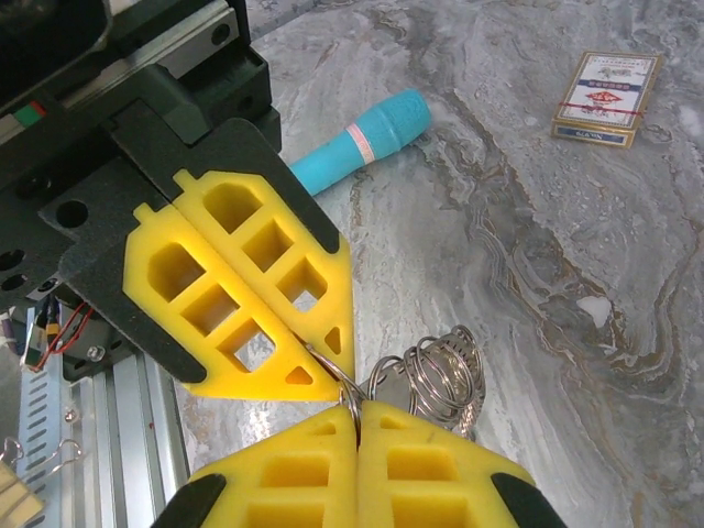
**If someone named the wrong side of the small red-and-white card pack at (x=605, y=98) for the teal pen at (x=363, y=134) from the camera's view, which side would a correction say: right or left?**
left

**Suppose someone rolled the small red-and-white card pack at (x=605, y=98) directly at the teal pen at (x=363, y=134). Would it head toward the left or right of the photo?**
left

